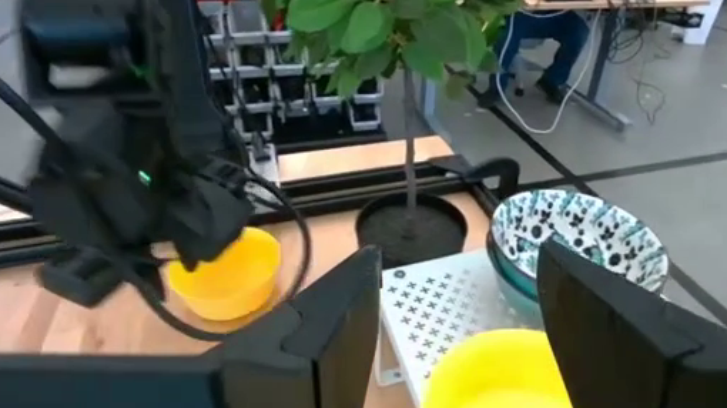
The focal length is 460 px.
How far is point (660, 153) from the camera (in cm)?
260.0
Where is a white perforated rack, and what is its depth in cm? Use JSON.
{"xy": [442, 301], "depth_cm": 35.6}
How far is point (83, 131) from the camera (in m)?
0.263
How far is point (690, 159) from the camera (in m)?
2.546
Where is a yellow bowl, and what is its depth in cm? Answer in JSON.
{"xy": [214, 293], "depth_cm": 52.3}
